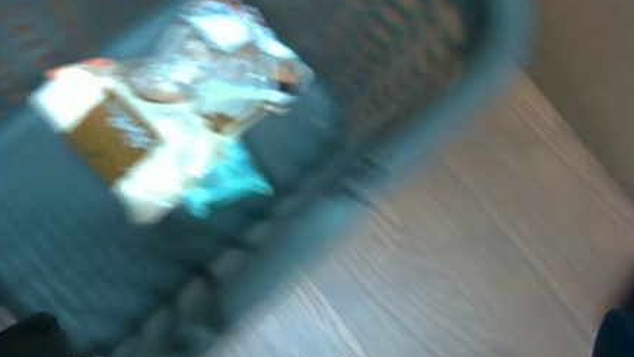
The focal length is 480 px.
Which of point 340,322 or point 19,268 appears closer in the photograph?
point 19,268

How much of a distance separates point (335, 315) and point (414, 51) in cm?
28.2

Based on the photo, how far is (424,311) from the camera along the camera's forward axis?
0.514 meters

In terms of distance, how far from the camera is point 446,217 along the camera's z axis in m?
0.540

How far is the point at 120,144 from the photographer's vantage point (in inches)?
16.24

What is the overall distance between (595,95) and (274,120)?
1.254 feet

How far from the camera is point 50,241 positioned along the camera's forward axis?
0.428m

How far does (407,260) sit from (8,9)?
16.91 inches

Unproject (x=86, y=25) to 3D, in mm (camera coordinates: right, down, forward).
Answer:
(-206, -137, 417)

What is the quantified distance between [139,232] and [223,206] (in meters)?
0.082

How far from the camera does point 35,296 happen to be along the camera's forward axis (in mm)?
416

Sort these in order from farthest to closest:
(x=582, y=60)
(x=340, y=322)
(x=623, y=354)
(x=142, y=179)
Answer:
(x=582, y=60) > (x=340, y=322) > (x=142, y=179) > (x=623, y=354)

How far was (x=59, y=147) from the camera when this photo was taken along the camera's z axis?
0.444 meters

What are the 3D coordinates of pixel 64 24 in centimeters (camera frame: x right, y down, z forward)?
(-21.4, -13.1, 39.7)

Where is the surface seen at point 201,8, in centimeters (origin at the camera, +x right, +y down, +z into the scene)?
(-11.6, -17.2, 47.3)

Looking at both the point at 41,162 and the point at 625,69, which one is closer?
the point at 41,162

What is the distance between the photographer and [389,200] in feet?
1.740

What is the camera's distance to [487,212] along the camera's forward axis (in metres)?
0.552

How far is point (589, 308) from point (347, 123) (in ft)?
1.189

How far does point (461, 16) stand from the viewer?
0.296m

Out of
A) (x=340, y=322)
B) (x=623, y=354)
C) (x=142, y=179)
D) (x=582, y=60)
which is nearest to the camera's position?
(x=623, y=354)

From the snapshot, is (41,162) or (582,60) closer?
(41,162)

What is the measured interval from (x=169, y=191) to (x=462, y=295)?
1.091ft
